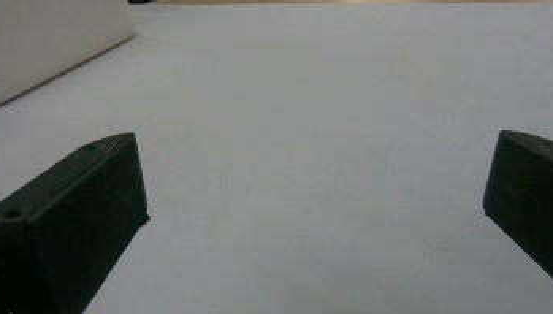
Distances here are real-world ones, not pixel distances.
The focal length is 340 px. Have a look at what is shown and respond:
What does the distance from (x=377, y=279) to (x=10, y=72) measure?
443 mm

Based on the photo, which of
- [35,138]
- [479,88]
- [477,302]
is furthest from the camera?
[35,138]

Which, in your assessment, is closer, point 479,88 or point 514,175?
point 514,175

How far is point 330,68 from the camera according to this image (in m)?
0.30

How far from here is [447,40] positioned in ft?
0.97

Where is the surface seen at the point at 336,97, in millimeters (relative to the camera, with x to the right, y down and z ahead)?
(46, -46, 262)

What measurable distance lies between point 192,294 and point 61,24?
408 mm

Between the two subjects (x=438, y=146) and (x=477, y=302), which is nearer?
(x=477, y=302)

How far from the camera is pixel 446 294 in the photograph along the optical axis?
0.438 feet

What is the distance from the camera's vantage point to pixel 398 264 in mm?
148

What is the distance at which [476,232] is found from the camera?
0.15 metres

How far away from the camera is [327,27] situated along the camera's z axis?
37.8 centimetres

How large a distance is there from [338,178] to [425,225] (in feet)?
0.18

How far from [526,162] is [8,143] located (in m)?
0.39

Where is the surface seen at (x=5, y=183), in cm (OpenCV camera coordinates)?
(-20.7, 2.0, 26.9)

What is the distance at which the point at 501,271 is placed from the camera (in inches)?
5.31

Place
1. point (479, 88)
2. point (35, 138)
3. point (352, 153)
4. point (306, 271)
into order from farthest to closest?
point (35, 138)
point (479, 88)
point (352, 153)
point (306, 271)

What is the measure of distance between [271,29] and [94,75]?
0.22 m

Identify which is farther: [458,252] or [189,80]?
[189,80]

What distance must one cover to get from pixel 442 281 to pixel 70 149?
28.7 cm

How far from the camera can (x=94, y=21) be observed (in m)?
0.45

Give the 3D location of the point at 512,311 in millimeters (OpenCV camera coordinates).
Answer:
(87, 57, 123)

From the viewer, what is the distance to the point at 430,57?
0.28 meters
